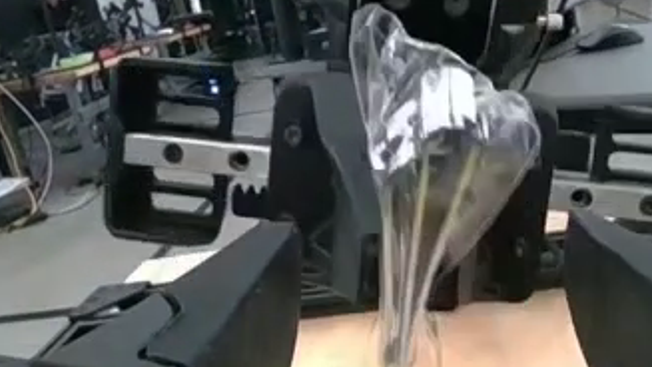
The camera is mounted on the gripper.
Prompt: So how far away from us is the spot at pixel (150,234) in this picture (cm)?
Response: Around 21.2 cm.

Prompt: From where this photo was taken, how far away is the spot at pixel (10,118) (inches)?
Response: The depth is 176.2 in.

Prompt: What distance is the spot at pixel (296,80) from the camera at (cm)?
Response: 17.8 cm.

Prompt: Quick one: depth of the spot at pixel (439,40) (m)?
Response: Roughly 0.207 m from the viewpoint.

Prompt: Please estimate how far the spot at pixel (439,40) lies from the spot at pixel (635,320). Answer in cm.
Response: About 14.1 cm.

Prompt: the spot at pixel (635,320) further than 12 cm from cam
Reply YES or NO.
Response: NO

